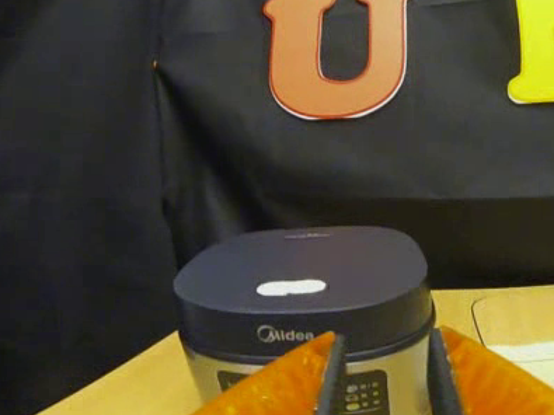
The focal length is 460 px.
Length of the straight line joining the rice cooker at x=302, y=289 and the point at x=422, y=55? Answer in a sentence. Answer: A string stretched from the rice cooker at x=302, y=289 to the point at x=422, y=55 would measure 539 mm.
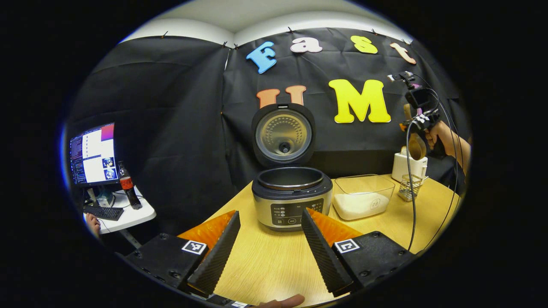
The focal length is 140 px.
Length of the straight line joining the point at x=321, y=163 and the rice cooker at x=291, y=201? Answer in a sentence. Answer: A string stretched from the point at x=321, y=163 to the rice cooker at x=291, y=201 would measure 521 mm.
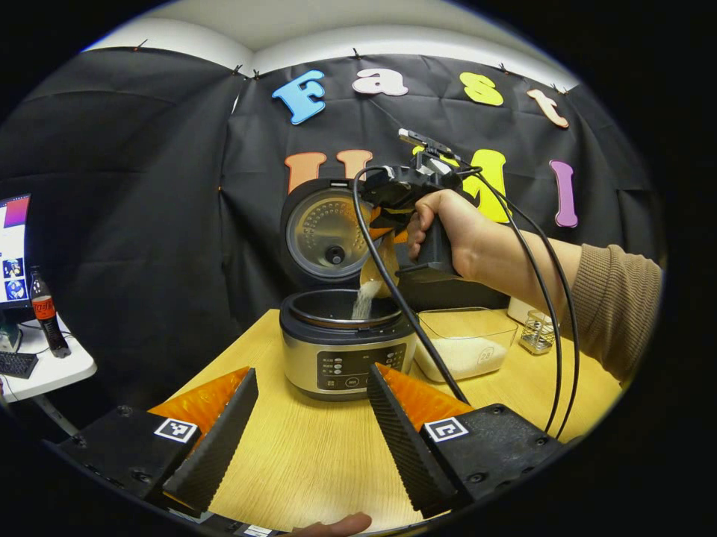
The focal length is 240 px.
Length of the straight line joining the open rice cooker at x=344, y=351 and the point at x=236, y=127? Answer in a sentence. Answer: A string stretched from the open rice cooker at x=344, y=351 to the point at x=236, y=127 would measure 1031 mm.
